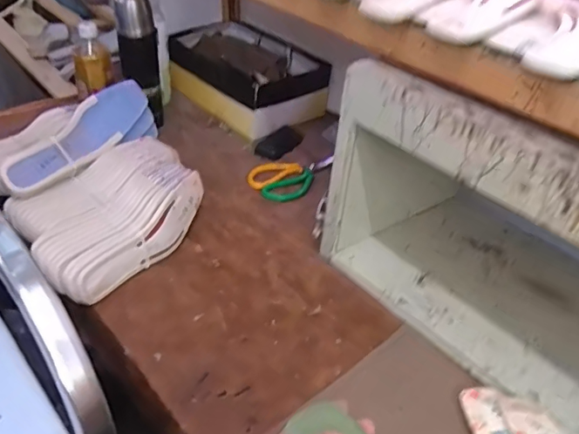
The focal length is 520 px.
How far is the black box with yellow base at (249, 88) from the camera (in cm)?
111.3
